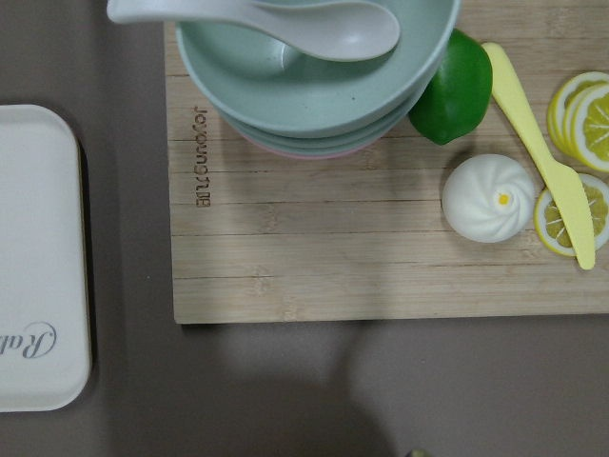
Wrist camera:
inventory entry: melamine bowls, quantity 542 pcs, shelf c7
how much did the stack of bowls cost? can't tell from the photo
From where this photo was taken, how far away is the wooden board at pixel x=381, y=238 (inches)? Tell me briefly. About 12.4 in from the camera.
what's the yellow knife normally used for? it's normally used for cutting or spreading food.
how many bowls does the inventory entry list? 542 pcs
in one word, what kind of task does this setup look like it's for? cooking
